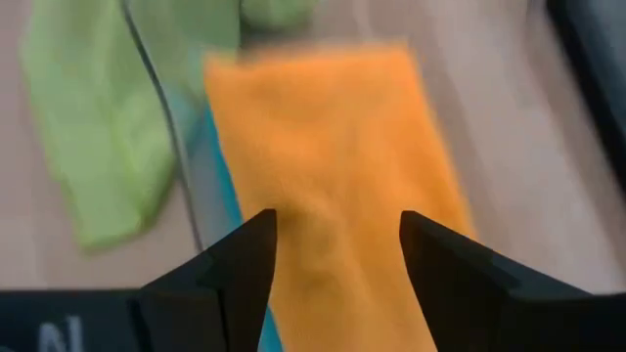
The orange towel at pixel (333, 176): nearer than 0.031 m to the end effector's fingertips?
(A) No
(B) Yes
(B)
